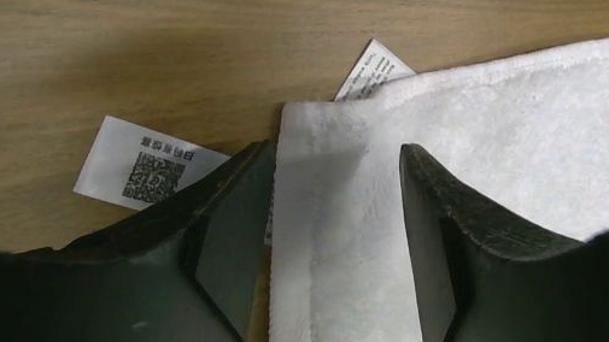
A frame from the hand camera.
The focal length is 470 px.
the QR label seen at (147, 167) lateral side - Left.
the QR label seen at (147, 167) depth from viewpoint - 0.149 m.
